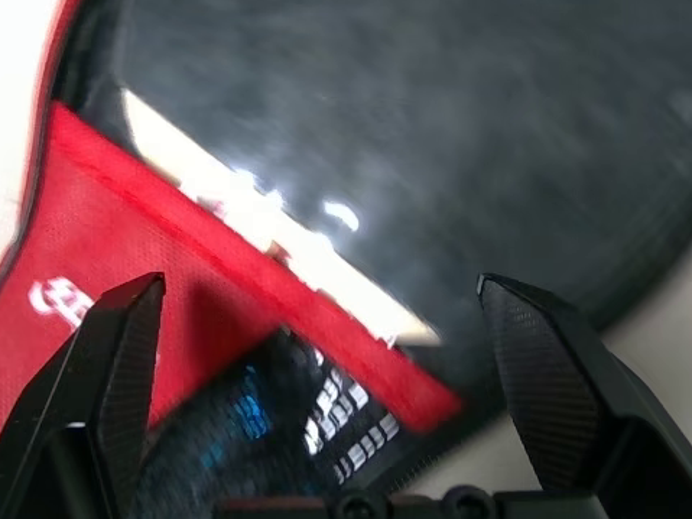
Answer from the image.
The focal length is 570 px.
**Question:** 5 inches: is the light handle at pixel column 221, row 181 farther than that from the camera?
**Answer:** yes

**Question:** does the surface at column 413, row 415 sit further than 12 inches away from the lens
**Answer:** no

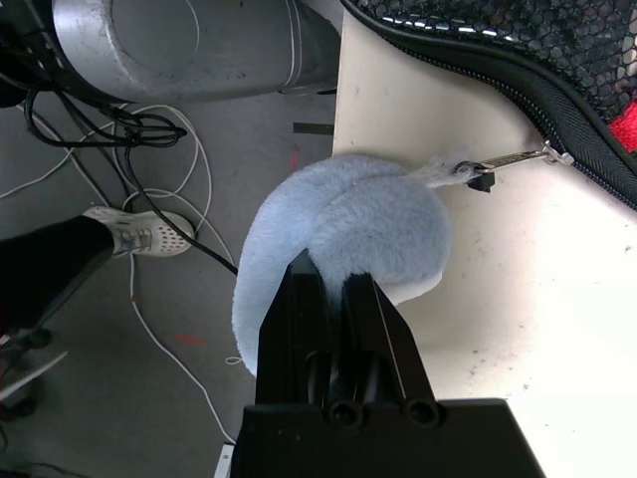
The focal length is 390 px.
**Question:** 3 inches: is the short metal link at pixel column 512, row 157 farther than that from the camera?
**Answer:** yes

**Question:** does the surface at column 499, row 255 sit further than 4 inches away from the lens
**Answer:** yes

